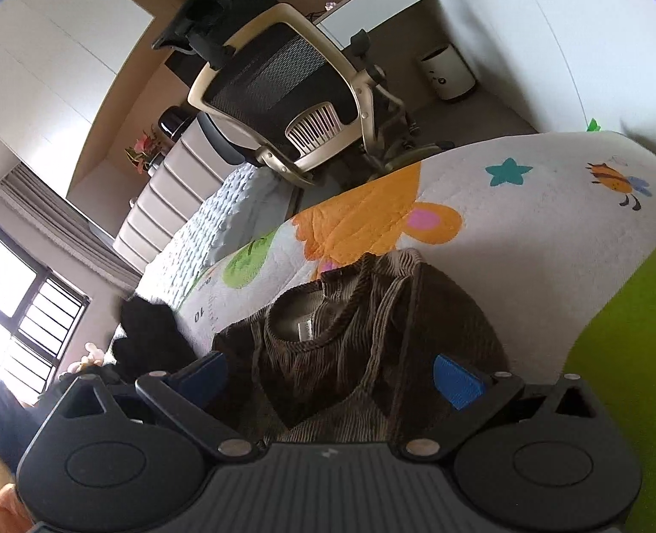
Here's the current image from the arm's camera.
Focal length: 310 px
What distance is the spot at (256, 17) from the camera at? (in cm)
63.9 cm.
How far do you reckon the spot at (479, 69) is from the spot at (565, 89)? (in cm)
83.0 cm.
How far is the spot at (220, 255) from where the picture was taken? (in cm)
80.6 cm.
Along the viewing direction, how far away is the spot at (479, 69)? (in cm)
116.2 cm.
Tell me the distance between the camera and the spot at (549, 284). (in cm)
16.8 cm.
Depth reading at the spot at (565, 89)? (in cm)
51.1 cm.
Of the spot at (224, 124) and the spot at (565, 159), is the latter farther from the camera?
No.
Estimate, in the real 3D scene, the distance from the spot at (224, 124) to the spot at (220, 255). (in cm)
50.1 cm.
